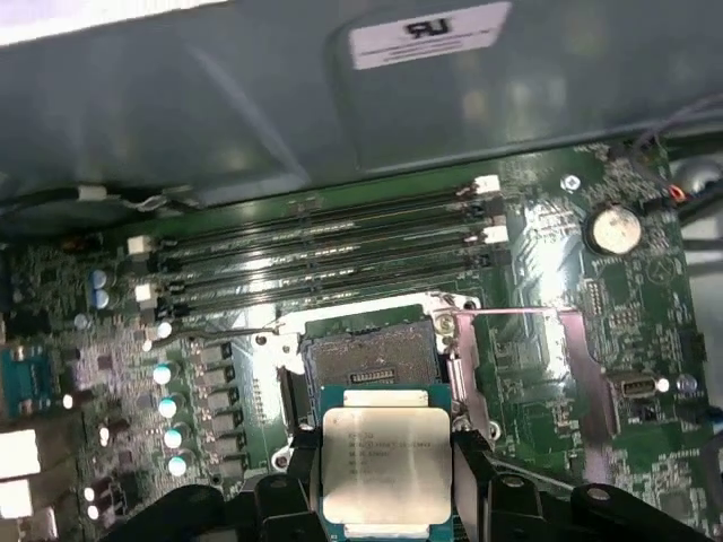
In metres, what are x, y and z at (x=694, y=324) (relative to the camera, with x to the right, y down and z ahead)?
(0.147, 0.021, 0.195)

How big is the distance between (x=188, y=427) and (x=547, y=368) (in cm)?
16.6

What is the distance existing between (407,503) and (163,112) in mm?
134

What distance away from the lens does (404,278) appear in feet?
0.655

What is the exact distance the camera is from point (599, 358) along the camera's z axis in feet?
0.646

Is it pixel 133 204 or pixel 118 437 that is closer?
pixel 133 204

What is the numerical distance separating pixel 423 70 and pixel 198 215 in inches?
5.34

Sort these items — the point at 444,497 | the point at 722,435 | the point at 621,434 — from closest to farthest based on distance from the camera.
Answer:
the point at 444,497
the point at 722,435
the point at 621,434

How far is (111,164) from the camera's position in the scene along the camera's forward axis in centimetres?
13.9

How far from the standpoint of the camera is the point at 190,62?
0.281ft

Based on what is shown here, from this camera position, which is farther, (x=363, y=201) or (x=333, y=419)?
(x=363, y=201)

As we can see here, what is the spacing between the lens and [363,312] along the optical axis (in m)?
0.201

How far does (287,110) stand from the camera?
0.382 ft

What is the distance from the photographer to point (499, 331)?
19.9 cm

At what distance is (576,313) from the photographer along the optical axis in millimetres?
197

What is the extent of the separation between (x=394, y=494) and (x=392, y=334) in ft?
0.229

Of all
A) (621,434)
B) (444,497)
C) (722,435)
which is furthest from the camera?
(621,434)

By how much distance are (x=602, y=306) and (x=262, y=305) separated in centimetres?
15.2

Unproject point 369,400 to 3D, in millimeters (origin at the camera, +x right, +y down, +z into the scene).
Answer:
(3, 42, 151)

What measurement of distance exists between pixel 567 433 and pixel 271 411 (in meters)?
0.133

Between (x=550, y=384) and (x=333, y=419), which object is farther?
(x=550, y=384)

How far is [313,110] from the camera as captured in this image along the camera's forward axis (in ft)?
0.390

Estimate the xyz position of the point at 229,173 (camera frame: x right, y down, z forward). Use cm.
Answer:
(-5.0, -3.9, 17.0)
